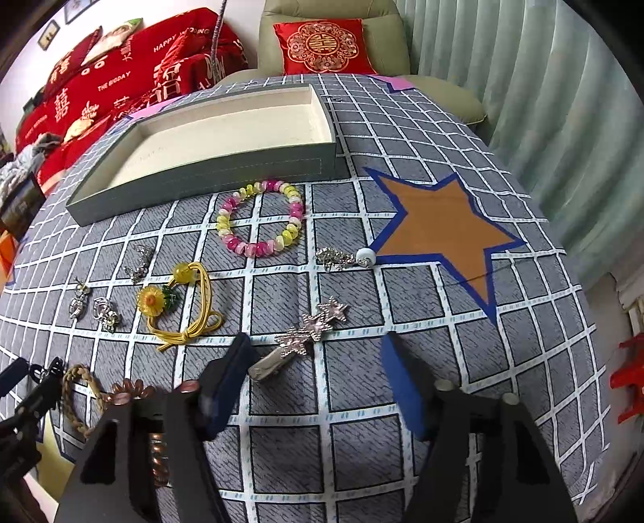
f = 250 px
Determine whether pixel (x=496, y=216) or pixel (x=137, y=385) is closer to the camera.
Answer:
Pixel (x=137, y=385)
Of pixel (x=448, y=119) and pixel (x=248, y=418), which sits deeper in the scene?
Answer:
Pixel (x=448, y=119)
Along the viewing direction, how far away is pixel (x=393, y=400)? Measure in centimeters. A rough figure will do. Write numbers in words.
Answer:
Eleven centimetres
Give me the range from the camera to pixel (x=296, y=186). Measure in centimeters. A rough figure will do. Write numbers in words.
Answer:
Nineteen centimetres
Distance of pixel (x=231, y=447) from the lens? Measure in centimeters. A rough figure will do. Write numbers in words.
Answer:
Ten centimetres
